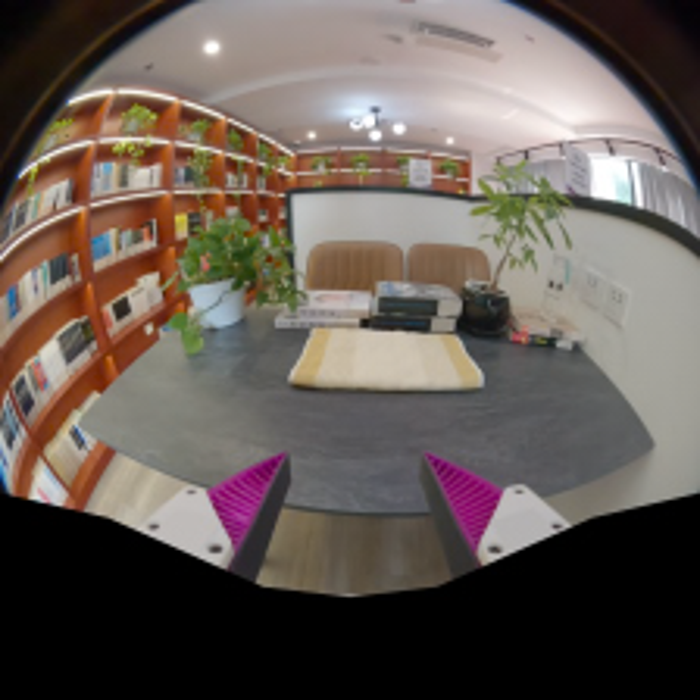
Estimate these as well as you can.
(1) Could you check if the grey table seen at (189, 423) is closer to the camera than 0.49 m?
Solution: Yes.
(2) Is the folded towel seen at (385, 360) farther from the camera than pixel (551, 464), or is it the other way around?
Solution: The folded towel seen at (385, 360).
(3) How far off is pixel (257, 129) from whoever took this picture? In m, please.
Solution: 2.474 m.
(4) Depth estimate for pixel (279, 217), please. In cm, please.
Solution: 390.6 cm.
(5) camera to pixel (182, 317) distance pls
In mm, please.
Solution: 567 mm.
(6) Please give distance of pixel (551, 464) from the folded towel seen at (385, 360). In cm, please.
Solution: 35.2 cm.
